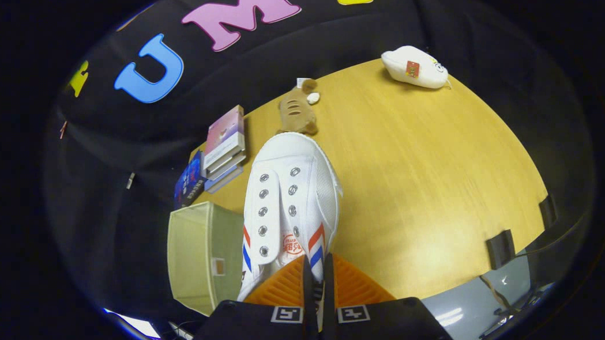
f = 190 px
**Estimate the distance that separates the wooden table seen at x=425, y=180 and the brown plush toy seen at x=299, y=110. Measure in centimetres. Roughly is fine. Say it as you would aloud.**
thirty-eight centimetres

**Which one is farther, camera-wise: the brown plush toy seen at x=299, y=110 or the wooden table seen at x=425, y=180?**
the brown plush toy

**Tell me: the white plush toy seen at x=414, y=67 or the white canvas shoe seen at x=286, y=197, which is nearer the camera?**
the white canvas shoe

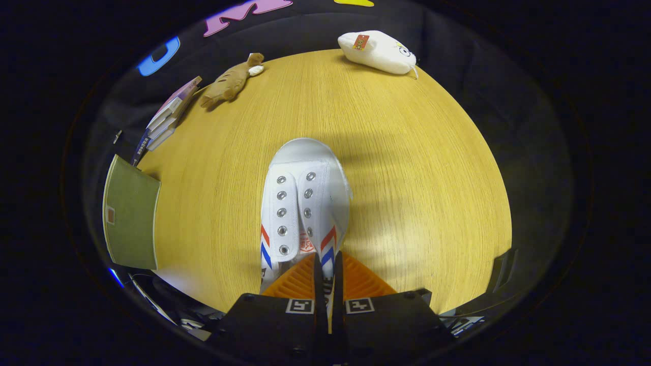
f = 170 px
**Estimate the distance that separates the desk seen at x=407, y=152 and point x=258, y=224. Measure in centimetres. Roughly is fine. Say it as you would aloud.**
twenty-two centimetres

**Which one is farther, camera-wise: point x=274, y=250 or the desk seen at x=407, y=152?**
the desk seen at x=407, y=152

**Tell me: point x=258, y=224 or point x=354, y=99, which is nearer the camera?**
point x=258, y=224

